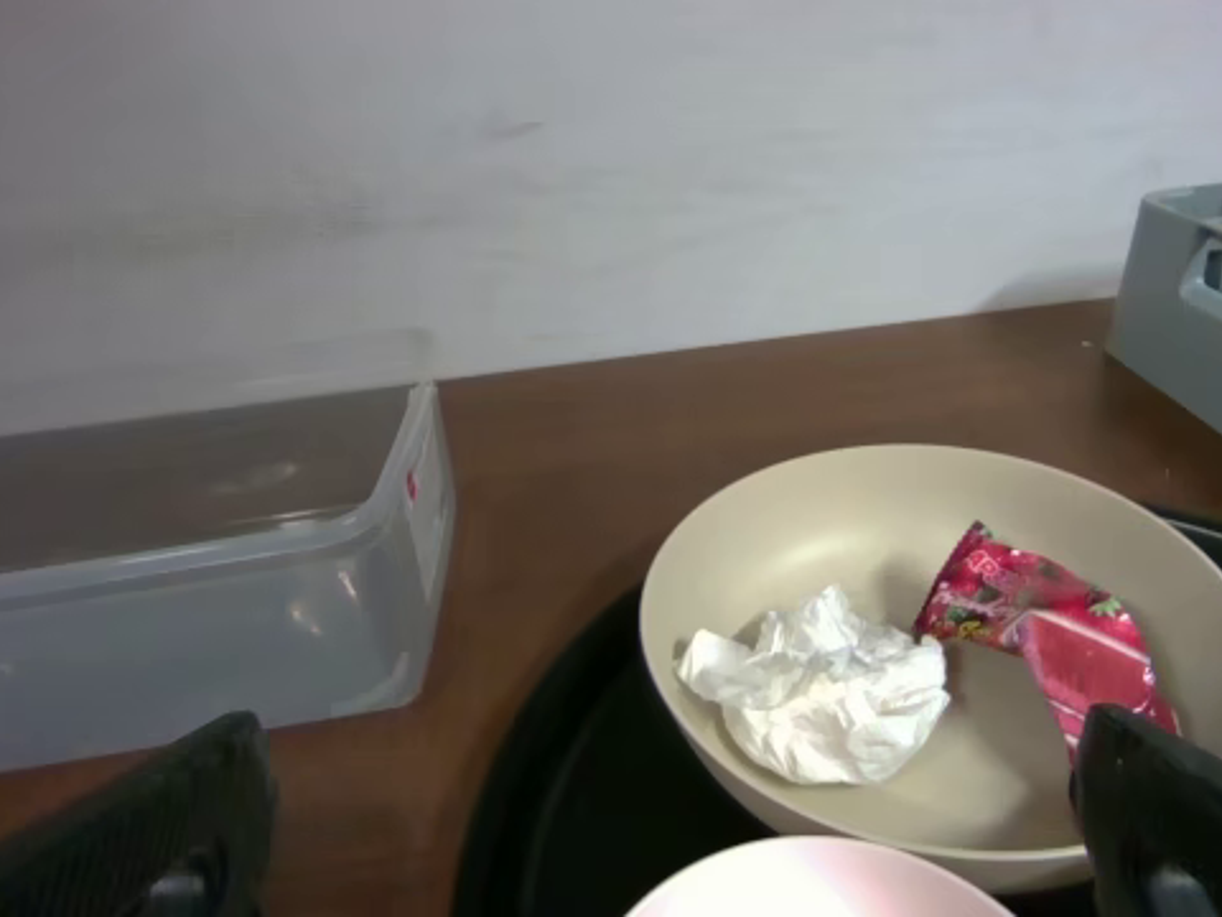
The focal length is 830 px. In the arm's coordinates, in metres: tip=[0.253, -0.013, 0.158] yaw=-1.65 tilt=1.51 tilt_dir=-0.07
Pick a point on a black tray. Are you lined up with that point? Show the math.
Black tray: at (607, 811)
Going straight down, the gripper lands: below the image
Error right in the image ≈ -0.039 m
Error up in the image ≈ 0.116 m
Image right, in the arm's axes = (cos(yaw), sin(yaw)) = (cos(-1.65), sin(-1.65)) = (-0.079, -0.997)
Image up, in the arm's axes = (-sin(yaw), cos(yaw)) = (0.997, -0.079)
Move = error right × image right + error up × image up = -0.039 × (-0.079, -0.997) + 0.116 × (0.997, -0.079) = (0.119, 0.030) m
Target = tip + move = (0.253, -0.013) + (0.119, 0.030) = (0.372, 0.017) m
Length of the move = √(0.119² + 0.030²) = 0.123 m
Lined up (within 0.02 m)? 0.123 ≥ 0.02, so no
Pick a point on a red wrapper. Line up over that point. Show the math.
Red wrapper: at (1009, 602)
Going straight down, the gripper lands: below the image
Error right in the image ≈ 0.108 m
Error up in the image ≈ 0.169 m
Image right, in the arm's axes = (cos(yaw), sin(yaw)) = (cos(-1.65), sin(-1.65)) = (-0.079, -0.997)
Image up, in the arm's axes = (-sin(yaw), cos(yaw)) = (0.997, -0.079)
Move = error right × image right + error up × image up = 0.108 × (-0.079, -0.997) + 0.169 × (0.997, -0.079) = (0.160, -0.121) m
Target = tip + move = (0.253, -0.013) + (0.160, -0.121) = (0.413, -0.134) m
Length of the move = √(0.160² + (-0.121)²) = 0.201 m
Lined up before moving (within 0.02 m)? 0.201 ≥ 0.02, so no
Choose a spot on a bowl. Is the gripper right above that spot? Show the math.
Bowl: at (849, 518)
Going straight down, the gripper lands: below the image
Error right in the image ≈ 0.064 m
Error up in the image ≈ 0.248 m
Image right, in the arm's axes = (cos(yaw), sin(yaw)) = (cos(-1.65), sin(-1.65)) = (-0.079, -0.997)
Image up, in the arm's axes = (-sin(yaw), cos(yaw)) = (0.997, -0.079)
Move = error right × image right + error up × image up = 0.064 × (-0.079, -0.997) + 0.248 × (0.997, -0.079) = (0.242, -0.083) m
Target = tip + move = (0.253, -0.013) + (0.242, -0.083) = (0.495, -0.096) m
Length of the move = √(0.242² + (-0.083)²) = 0.256 m
Lined up (within 0.02 m)? 0.256 ≥ 0.02, so no
